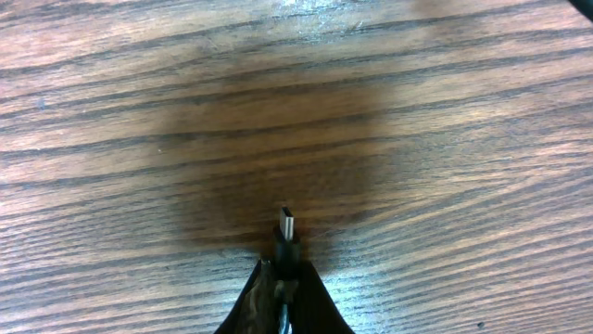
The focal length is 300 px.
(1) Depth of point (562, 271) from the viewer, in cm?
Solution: 10.1 centimeters.
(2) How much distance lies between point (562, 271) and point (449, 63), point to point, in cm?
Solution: 8.2 centimeters.
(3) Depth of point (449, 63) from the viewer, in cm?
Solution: 8.3 centimeters.
